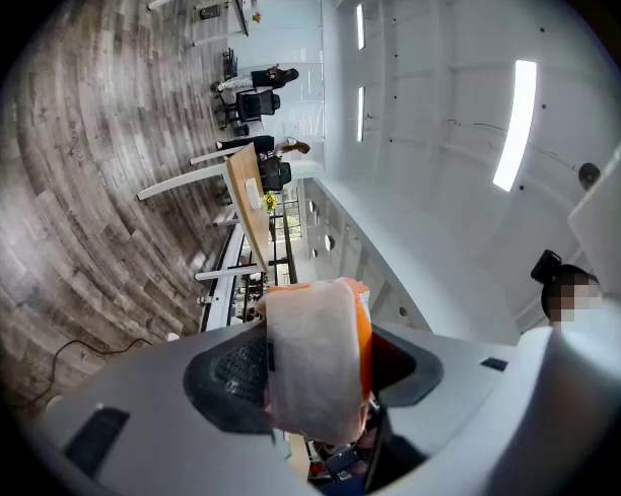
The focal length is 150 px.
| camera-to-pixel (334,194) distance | 3.44 meters |
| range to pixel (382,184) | 3.74 meters |
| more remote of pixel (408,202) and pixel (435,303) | pixel (408,202) |
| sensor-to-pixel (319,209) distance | 6.63 meters |
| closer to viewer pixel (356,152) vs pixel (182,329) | pixel (182,329) |
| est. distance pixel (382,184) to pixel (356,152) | 1.31 meters |
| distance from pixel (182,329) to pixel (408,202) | 4.20 meters |
